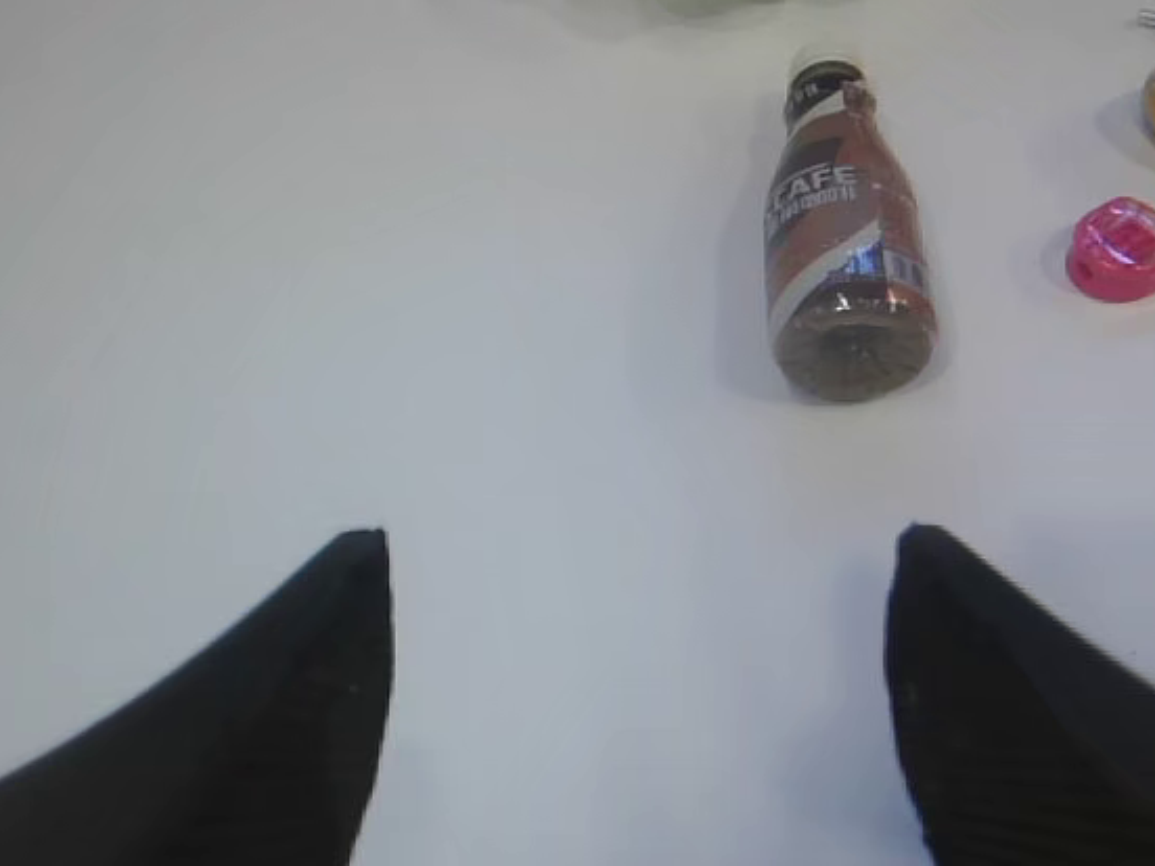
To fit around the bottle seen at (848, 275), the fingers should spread 0.055 metres.
